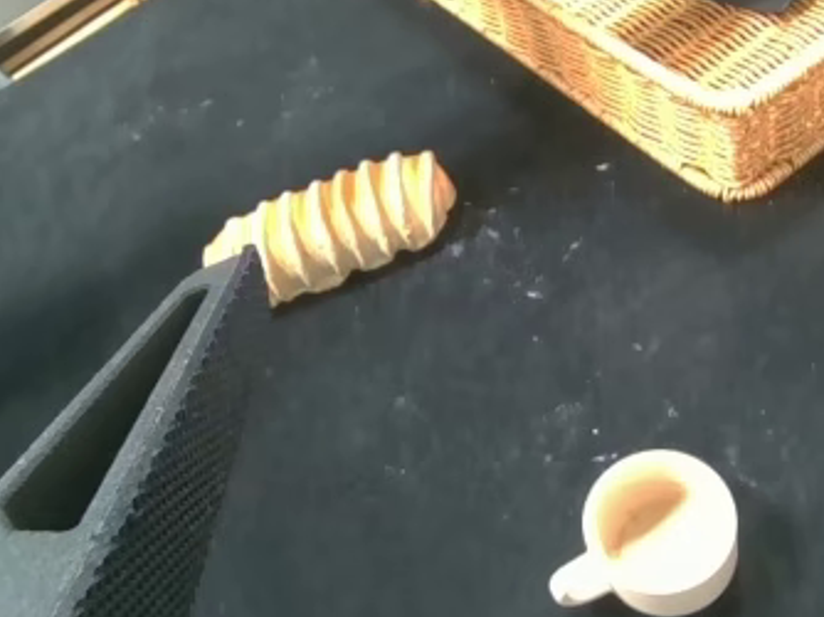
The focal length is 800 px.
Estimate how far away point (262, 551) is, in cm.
37.6
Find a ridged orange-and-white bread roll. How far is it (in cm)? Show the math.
Pixel: (331, 230)
Endpoints: (311, 187), (349, 272)
Size in the image = √((349 − 311)² + (272 − 187)²) = 93 px
Real size ≈ 5.3 cm
Distance from the camera = focal length × real size / size in the image = 800 × 5.3 / 93 = 45.6 cm
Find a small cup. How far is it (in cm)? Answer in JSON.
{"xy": [659, 521], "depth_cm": 32.9}
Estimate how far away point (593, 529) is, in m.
0.305
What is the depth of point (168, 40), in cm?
66.7
